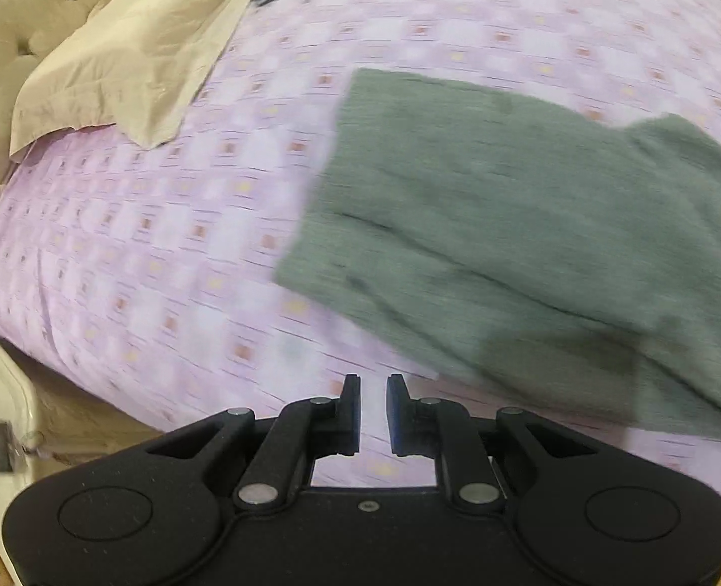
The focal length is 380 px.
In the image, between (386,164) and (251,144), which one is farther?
(251,144)

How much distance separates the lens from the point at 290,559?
1.77 inches

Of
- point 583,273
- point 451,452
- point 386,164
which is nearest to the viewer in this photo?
point 451,452

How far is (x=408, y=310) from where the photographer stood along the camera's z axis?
201 millimetres

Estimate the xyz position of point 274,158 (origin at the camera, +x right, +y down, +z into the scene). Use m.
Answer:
(-0.070, -0.108, 0.282)

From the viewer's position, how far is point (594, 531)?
0.138 feet

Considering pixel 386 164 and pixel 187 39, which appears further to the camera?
pixel 187 39

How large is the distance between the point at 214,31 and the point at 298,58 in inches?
6.42

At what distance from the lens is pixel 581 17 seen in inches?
9.64

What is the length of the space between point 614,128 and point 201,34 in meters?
0.447

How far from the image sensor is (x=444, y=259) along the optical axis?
0.202 m

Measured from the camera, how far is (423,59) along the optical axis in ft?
0.883

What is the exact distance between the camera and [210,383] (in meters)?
0.250

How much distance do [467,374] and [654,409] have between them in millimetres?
113

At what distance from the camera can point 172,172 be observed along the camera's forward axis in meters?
0.319

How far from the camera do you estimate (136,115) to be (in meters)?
0.350

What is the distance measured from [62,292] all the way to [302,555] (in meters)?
0.459

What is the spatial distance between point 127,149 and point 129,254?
15.5 cm

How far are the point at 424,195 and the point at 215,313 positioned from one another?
16.9 centimetres

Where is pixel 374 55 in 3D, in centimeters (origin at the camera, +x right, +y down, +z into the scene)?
(1.1, -21.1, 28.5)

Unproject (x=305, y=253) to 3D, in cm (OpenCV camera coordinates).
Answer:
(-3.5, -2.5, 23.4)

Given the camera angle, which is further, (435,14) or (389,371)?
(435,14)

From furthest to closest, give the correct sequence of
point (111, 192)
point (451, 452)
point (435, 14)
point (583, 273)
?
point (111, 192)
point (435, 14)
point (583, 273)
point (451, 452)
